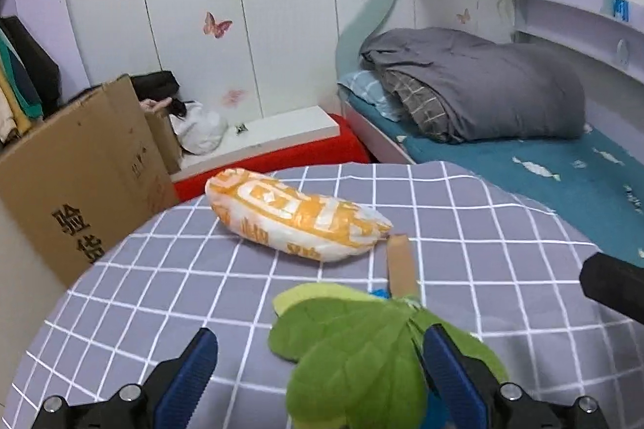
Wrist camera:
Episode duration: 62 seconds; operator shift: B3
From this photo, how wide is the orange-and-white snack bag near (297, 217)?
4.1 centimeters

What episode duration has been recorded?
62 seconds

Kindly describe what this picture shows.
The picture shows a room in which a table with a grey, white-lined cloth holds an orange-and-white package and a green leaf-shaped object, with black gripper parts in the foreground and a bed and a large cardboard box behind.

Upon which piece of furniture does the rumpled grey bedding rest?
On the bed

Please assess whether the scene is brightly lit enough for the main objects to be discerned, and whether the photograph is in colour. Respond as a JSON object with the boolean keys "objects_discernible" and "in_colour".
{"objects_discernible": true, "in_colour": true}

